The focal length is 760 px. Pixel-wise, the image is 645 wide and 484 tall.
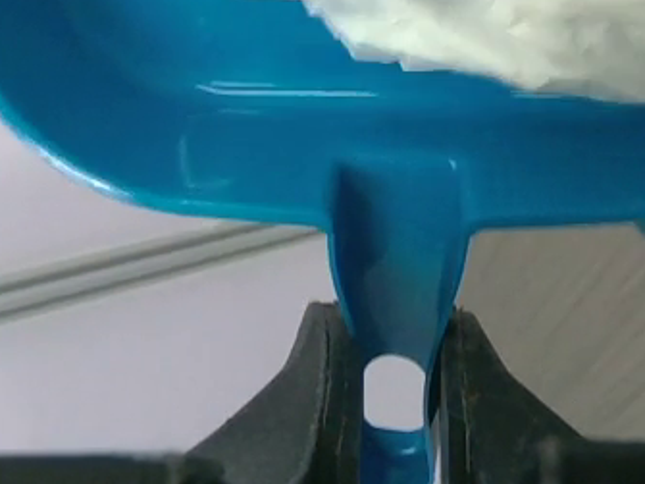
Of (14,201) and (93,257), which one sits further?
(93,257)

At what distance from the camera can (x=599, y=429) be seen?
54.7cm

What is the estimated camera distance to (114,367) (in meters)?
0.66

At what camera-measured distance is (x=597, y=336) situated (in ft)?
1.73

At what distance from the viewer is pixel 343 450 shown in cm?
8.4

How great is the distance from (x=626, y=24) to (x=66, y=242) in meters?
0.64

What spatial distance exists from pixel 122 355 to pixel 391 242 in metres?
0.59

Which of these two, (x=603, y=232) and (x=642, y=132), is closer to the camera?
(x=642, y=132)

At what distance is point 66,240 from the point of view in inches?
26.51

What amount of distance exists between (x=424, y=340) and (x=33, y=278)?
0.61 meters

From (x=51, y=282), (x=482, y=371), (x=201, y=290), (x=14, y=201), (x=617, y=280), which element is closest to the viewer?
(x=482, y=371)

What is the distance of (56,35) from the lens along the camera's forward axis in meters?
0.12

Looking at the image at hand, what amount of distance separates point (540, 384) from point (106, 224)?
0.39 m

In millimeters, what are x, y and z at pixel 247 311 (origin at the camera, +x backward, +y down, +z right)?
(-722, 64, -68)

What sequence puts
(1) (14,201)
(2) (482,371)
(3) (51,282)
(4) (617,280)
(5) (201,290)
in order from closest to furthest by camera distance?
1. (2) (482,371)
2. (4) (617,280)
3. (1) (14,201)
4. (3) (51,282)
5. (5) (201,290)

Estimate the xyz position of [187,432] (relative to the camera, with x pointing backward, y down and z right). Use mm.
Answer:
(-640, 155, -108)

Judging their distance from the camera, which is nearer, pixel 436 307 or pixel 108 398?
pixel 436 307

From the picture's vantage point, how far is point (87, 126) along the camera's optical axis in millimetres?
114

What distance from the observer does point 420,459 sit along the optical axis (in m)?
0.13

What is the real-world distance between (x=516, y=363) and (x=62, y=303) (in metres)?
0.39

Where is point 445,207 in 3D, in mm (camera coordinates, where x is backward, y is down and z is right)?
(-112, -5, 18)

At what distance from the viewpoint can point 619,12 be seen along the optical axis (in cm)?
8.3

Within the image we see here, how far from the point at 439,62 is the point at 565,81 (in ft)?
0.05
